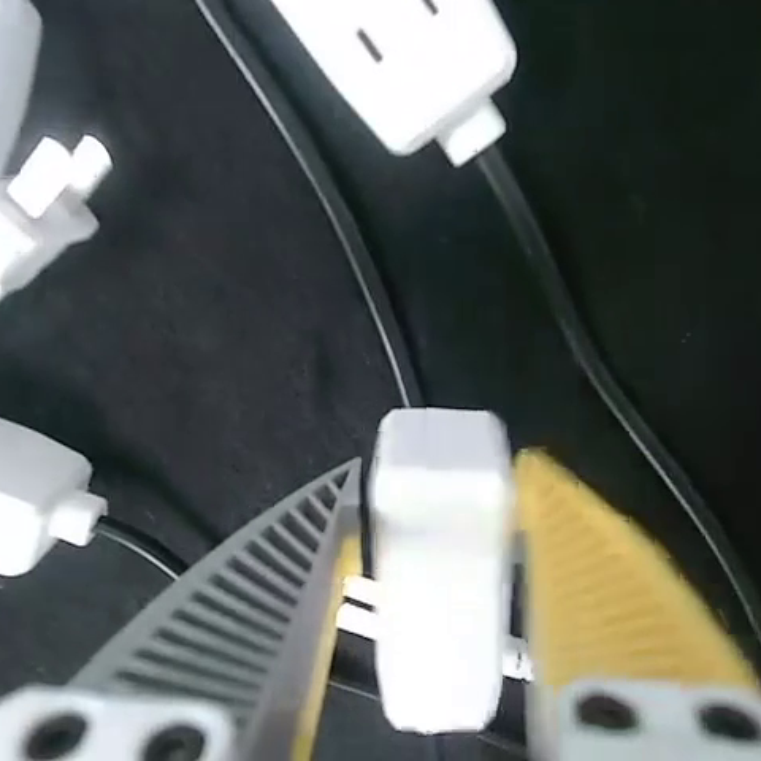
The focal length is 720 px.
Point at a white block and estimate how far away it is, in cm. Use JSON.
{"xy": [435, 611], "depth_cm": 12.2}
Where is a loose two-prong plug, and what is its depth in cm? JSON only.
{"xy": [18, 219], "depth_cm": 13.5}
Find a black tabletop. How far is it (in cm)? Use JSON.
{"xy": [744, 238], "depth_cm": 14.8}
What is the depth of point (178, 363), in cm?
16.1
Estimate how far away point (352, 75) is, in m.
0.123
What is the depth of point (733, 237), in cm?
14.8
